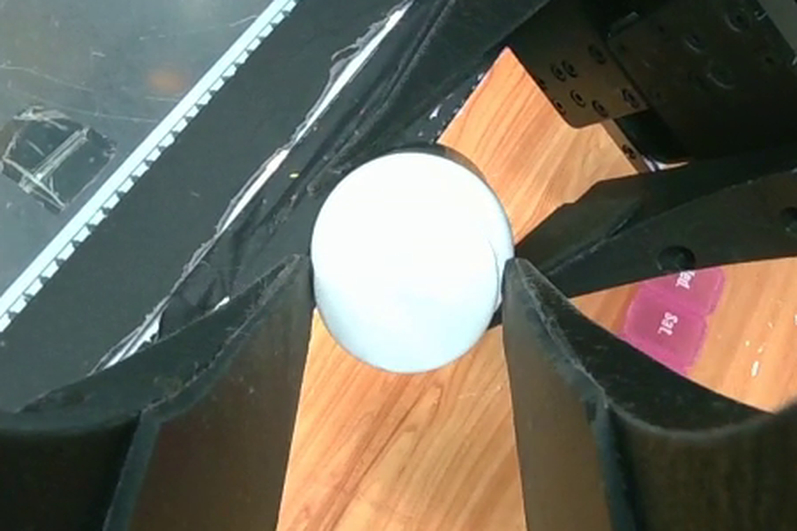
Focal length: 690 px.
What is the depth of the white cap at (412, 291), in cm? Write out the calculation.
True size ≈ 4.6 cm
Opposite edges: (412, 152), (412, 371)
Size in pixels = 371 - 152 = 219 px
Depth = focal length * true size / size in pixels = 690 * 4.6 / 219 = 14.5 cm
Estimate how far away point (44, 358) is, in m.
0.326
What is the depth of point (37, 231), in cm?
34.8
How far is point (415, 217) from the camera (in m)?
0.144
